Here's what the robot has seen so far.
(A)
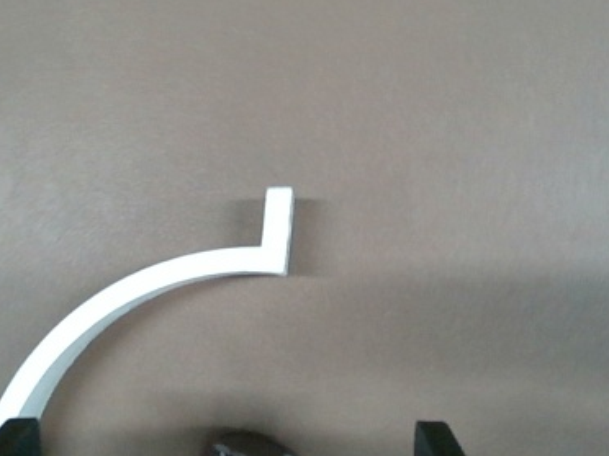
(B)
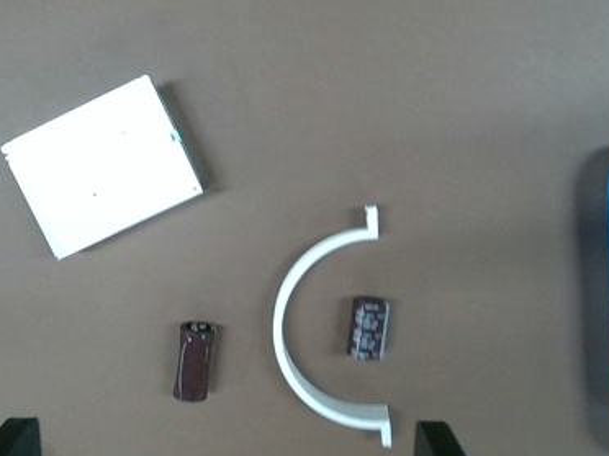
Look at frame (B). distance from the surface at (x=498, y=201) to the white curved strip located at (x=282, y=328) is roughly 8.0 in
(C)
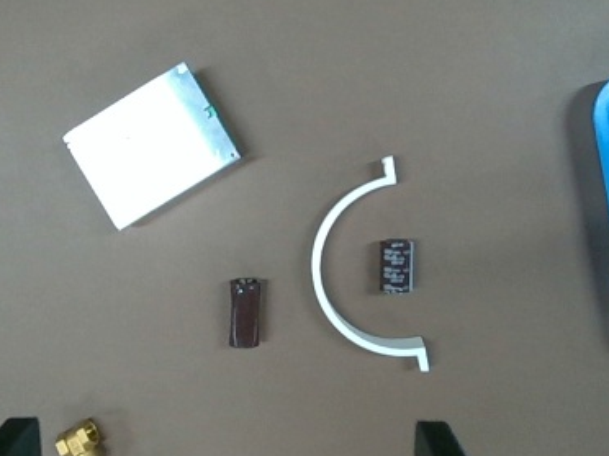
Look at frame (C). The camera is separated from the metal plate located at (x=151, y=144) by 21.9 in.
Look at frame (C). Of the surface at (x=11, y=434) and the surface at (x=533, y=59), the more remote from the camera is the surface at (x=533, y=59).
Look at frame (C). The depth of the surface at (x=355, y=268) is 23.9 in.
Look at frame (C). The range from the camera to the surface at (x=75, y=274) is 23.9 in.
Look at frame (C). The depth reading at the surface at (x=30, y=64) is 23.1 in.
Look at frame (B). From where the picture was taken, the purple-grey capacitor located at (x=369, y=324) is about 20.1 in away.
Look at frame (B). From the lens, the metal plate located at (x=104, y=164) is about 18.9 in away.
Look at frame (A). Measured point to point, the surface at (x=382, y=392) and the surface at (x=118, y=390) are 3.4 in apart.
